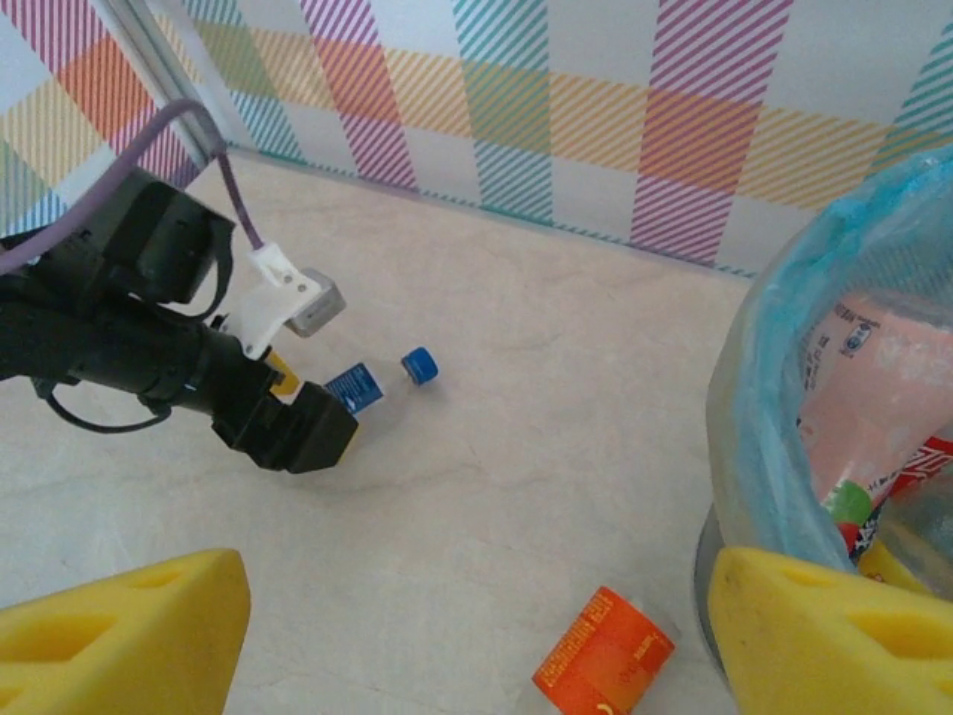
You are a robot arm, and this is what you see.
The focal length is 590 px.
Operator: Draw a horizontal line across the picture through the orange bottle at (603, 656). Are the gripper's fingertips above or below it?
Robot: The gripper's fingertips appear above the orange bottle at (603, 656) in the picture.
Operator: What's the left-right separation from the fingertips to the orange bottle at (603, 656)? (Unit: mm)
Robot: Around 79 mm right.
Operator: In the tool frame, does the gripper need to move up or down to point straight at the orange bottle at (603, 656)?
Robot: Go down.
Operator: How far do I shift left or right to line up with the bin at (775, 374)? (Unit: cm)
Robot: Approximately 9.9 cm right.
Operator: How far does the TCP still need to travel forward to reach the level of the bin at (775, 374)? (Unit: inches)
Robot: 4.0 in in the pointing direction.
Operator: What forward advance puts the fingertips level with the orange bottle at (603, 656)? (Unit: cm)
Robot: Approximately 17.0 cm.
